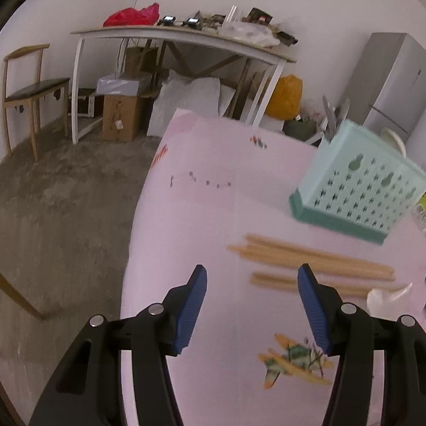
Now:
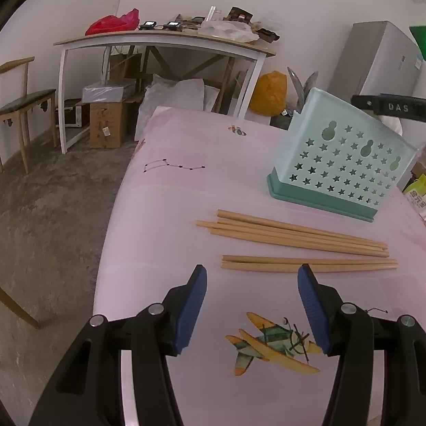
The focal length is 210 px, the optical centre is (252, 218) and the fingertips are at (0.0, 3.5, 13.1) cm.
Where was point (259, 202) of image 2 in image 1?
[283, 225]
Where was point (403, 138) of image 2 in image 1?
[420, 171]
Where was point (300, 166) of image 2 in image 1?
[324, 193]
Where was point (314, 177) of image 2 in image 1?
[335, 203]
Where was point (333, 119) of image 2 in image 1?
[361, 152]
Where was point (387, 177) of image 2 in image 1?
[401, 205]
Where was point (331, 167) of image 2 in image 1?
[352, 195]
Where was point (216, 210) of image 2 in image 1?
[245, 233]
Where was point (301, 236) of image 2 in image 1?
[321, 260]
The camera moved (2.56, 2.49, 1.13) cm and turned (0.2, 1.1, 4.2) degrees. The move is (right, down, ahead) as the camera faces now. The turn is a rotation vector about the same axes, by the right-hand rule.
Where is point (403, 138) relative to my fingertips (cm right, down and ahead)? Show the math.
Match in image 1: (420, 171)
Lens distortion: too large to triangulate
Depth ~ 20.9 cm
Right of the camera ~ 19.7 cm
Down from the camera ~ -10.4 cm
From the fingertips = (right, down, depth) - fingertips = (19.7, -10.4, 20.9) - (0.0, 3.5, 13.1) = (19.7, -13.9, 7.8) cm
Between the fingers? no
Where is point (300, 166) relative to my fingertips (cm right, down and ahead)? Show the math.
Match in image 1: (324, 193)
Lens distortion: small
Without the rotation = (324, 193) rotated by (-0.2, -1.1, -4.2) degrees = (318, 189)
Parallax in y = 189 - 166 = 23 px
Pixels from centre = 189 - 218 = -29 px
Depth = (focal length * move down - pixels from centre * move ahead) / parallax = (210 * 2.49 - (-29) * 1.13) / 23 = (522.9 - (-32.77)) / 23 = 555.67 / 23 = 24.2 cm
Right of the camera = (x - centre x) * depth / focal length = (300 - 252) * 24.2 / 210 = 5.5 cm
Down from the camera = (y - centre y) * depth / focal length = (166 - 218) * 24.2 / 210 = -6.0 cm
From the fingertips = (right, down, depth) - fingertips = (5.5, -6.0, 24.2) - (0.0, 3.5, 13.1) = (5.5, -9.5, 11.1) cm
Between the fingers? no
